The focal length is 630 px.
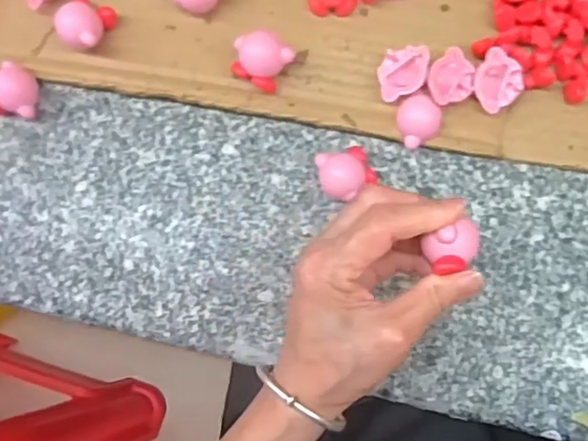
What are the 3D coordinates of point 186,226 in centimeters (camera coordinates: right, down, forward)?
(-7.2, 0.6, 43.0)

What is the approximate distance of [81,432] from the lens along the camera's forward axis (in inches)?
36.85

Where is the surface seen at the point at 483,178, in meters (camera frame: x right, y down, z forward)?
(0.123, -0.026, 0.407)

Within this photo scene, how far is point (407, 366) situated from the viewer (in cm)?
39.3

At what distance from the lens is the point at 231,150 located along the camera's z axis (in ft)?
1.432

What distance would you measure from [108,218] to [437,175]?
22.5 cm

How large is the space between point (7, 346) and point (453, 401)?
105.2 centimetres

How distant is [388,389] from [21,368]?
931 millimetres

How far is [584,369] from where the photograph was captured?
37.7 centimetres

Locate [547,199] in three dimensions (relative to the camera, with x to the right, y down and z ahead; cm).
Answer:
(16.3, -1.2, 39.9)

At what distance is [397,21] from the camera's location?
425 mm

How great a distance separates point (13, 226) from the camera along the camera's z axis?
45.0cm

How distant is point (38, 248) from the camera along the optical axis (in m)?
0.445

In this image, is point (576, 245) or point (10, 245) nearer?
point (576, 245)

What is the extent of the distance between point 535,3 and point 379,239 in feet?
0.678

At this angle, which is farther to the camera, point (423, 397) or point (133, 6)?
point (133, 6)

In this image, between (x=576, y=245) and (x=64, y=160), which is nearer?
(x=576, y=245)

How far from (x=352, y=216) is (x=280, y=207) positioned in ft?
0.375

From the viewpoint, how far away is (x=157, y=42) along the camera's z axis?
1.452ft

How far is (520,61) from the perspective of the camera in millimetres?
403

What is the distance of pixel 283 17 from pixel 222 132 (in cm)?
8.6
